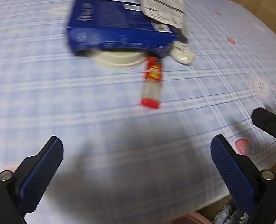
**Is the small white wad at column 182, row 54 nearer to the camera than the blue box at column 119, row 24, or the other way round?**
blue box

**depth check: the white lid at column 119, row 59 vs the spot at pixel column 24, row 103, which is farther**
white lid at column 119, row 59

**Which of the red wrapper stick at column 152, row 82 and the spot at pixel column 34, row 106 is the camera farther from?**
red wrapper stick at column 152, row 82

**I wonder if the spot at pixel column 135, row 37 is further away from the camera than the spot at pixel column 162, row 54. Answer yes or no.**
no

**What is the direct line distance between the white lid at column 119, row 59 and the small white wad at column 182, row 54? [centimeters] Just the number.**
9.9

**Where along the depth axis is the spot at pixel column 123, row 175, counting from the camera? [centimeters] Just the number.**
16.2

